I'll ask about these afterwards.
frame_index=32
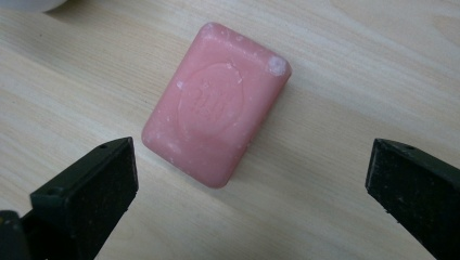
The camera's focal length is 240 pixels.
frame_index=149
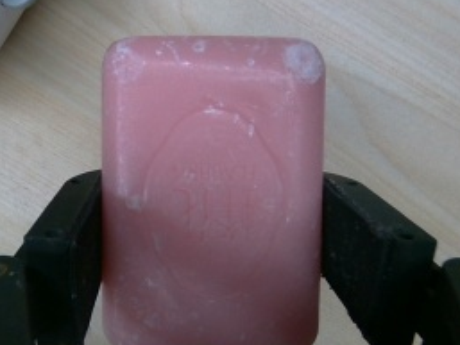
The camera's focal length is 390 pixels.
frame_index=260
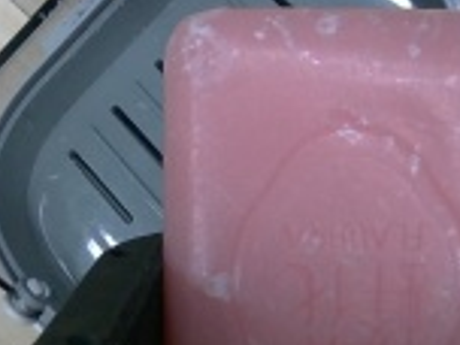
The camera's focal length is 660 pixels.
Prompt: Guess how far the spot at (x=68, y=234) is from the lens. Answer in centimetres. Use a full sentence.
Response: Relative to the camera, the spot at (x=68, y=234) sits at a depth of 18 centimeters.

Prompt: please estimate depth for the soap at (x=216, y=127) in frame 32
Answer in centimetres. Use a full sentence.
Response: From the lens, the soap at (x=216, y=127) in frame 32 is about 12 centimeters away.

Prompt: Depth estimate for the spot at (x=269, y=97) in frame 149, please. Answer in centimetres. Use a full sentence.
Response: The camera's distance to the spot at (x=269, y=97) in frame 149 comes out to 9 centimeters.

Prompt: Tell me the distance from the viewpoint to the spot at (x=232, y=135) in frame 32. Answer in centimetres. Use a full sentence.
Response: The spot at (x=232, y=135) in frame 32 sits 12 centimeters from the camera.

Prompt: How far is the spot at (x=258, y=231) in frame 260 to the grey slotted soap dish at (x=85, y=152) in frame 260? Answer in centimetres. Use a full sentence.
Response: Measured point to point, the spot at (x=258, y=231) in frame 260 and the grey slotted soap dish at (x=85, y=152) in frame 260 are 11 centimeters apart.

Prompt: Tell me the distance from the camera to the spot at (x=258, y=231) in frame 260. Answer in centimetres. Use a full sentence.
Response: In camera coordinates, the spot at (x=258, y=231) in frame 260 has a depth of 9 centimeters.

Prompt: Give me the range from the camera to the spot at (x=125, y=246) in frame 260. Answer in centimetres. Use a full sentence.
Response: The spot at (x=125, y=246) in frame 260 has a depth from the camera of 10 centimeters.

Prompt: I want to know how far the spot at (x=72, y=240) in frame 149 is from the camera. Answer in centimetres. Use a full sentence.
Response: The spot at (x=72, y=240) in frame 149 appears at a camera distance of 7 centimeters.

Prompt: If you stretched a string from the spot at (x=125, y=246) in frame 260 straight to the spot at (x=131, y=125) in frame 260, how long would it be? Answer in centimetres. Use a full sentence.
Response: The spot at (x=131, y=125) in frame 260 lies at a distance from the spot at (x=125, y=246) in frame 260 of about 8 centimeters.

